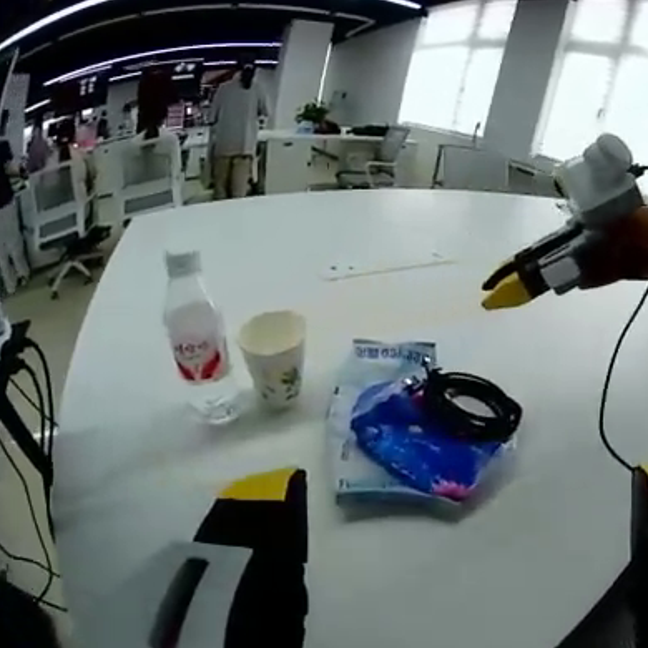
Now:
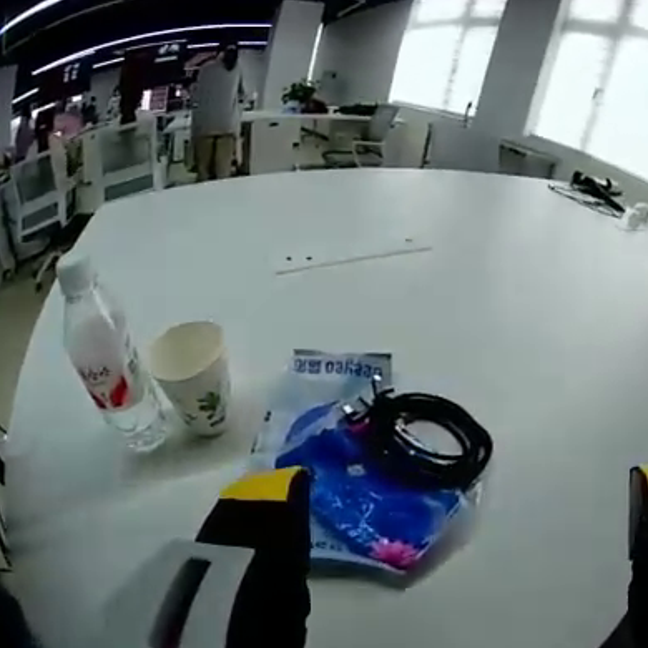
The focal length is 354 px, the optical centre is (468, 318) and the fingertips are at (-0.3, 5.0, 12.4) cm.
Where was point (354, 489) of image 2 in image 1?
[415, 442]
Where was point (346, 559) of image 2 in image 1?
[412, 492]
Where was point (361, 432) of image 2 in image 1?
[418, 400]
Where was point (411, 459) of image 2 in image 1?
[460, 418]
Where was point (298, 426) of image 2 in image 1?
[363, 397]
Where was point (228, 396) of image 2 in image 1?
[302, 374]
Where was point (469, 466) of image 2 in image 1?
[504, 426]
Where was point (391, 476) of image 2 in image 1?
[443, 432]
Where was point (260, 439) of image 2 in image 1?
[332, 408]
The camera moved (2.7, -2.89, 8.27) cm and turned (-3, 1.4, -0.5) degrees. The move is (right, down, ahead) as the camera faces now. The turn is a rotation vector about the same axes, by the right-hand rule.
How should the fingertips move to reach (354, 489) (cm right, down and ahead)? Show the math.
Match in image 1: (415, 442)
Lens distortion: too large to triangulate
Estimated depth: about 22.8 cm
Right of the camera: about -8.4 cm
Down from the camera: about 12.5 cm
Offset = (right, down, depth) - fingertips = (-8.4, 12.5, 22.8) - (-0.3, 5.0, 12.4) = (-8.1, 7.5, 10.4) cm
Between the fingers? no
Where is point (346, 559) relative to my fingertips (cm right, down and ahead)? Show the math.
Match in image 1: (412, 492)
Lens distortion: too large to triangulate
Estimated depth: about 17.5 cm
Right of the camera: about -7.7 cm
Down from the camera: about 15.1 cm
Offset = (right, down, depth) - fingertips = (-7.7, 15.1, 17.5) - (-0.3, 5.0, 12.4) = (-7.4, 10.1, 5.1) cm
Between the fingers? no
